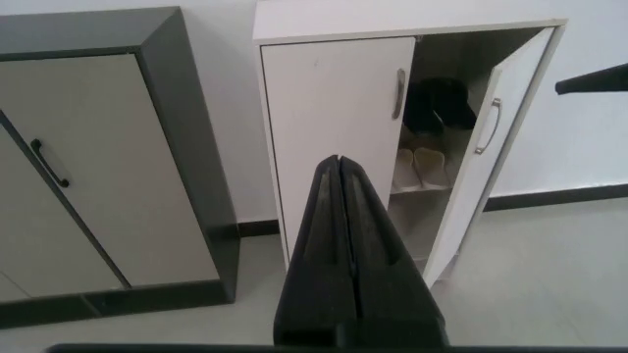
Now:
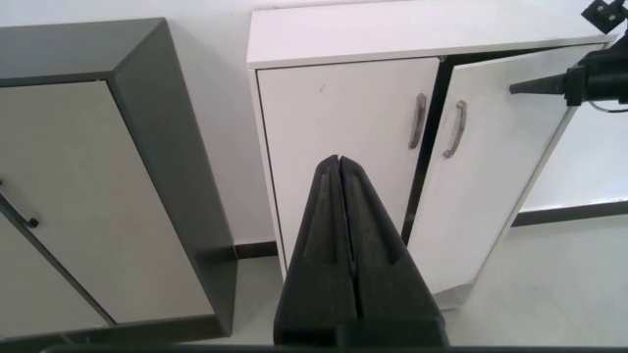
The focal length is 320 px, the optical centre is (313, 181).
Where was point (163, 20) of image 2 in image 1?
[178, 8]
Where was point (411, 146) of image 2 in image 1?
[394, 117]
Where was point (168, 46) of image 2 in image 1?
[183, 33]
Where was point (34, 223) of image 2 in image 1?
[65, 183]
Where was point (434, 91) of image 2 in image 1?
[412, 67]
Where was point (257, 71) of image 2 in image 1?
[261, 47]
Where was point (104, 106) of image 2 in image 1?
[132, 77]
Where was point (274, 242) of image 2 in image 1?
[276, 221]
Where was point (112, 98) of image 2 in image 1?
[139, 70]
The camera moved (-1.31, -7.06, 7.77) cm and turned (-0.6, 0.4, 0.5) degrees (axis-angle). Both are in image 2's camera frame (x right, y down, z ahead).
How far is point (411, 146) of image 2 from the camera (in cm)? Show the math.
In image 1: (394, 117)
Lens distortion: small
With the camera's turn undone = (394, 117) rotated by (0.6, -0.4, -0.5) degrees = (391, 113)
Parallax in y = 113 - 146 = -33 px
Pixels from centre = 113 - 181 = -68 px
Depth = (focal length * move down - pixels from centre * move ahead) / parallax = (320 * (-7.06) - (-68) * 7.77) / (-33) = (-2259.2 - (-528.36)) / (-33) = -1730.84 / (-33) = 52.4 cm
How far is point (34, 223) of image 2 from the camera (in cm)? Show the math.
In image 1: (65, 183)
Lens distortion: small
With the camera's turn undone = (65, 183) rotated by (0.6, -0.4, -0.5) degrees = (61, 182)
Parallax in y = 182 - 223 = -41 px
Pixels from centre = 182 - 181 = 1 px
Depth = (focal length * move down - pixels from centre * move ahead) / parallax = (320 * (-7.06) - 1 * 7.77) / (-41) = (-2259.2 - 7.77) / (-41) = -2266.97 / (-41) = 55.3 cm
